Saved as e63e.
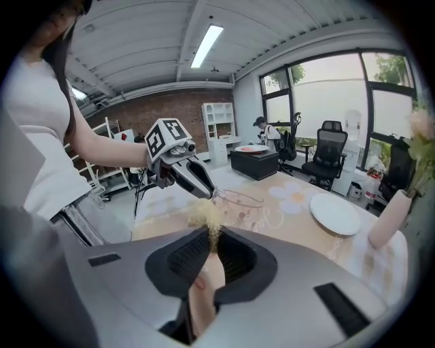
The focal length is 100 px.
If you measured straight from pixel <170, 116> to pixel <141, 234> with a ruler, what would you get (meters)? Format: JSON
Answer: {"value_m": 3.33}
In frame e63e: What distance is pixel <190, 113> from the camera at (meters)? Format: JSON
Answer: {"value_m": 2.86}
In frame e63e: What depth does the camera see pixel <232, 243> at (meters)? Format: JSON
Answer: {"value_m": 0.08}
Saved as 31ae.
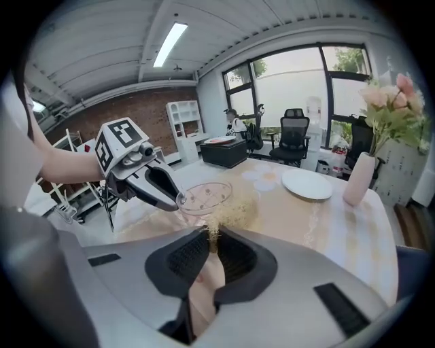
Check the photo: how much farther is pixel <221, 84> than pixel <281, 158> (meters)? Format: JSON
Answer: {"value_m": 1.01}
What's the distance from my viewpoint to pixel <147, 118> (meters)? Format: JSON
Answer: {"value_m": 2.40}
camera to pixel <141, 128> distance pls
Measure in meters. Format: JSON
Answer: {"value_m": 2.40}
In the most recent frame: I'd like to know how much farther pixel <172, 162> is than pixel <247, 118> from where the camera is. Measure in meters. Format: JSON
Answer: {"value_m": 0.66}
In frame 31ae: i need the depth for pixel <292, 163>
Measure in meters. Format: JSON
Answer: {"value_m": 1.67}
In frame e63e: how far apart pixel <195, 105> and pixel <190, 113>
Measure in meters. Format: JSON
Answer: {"value_m": 0.32}
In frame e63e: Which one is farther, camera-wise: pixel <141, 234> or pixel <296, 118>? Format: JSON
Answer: {"value": "pixel <296, 118>"}
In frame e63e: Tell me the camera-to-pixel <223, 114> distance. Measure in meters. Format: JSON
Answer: {"value_m": 3.02}
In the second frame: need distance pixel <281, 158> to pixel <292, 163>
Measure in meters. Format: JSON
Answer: {"value_m": 0.57}
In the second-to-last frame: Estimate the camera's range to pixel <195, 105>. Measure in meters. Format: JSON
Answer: {"value_m": 2.83}
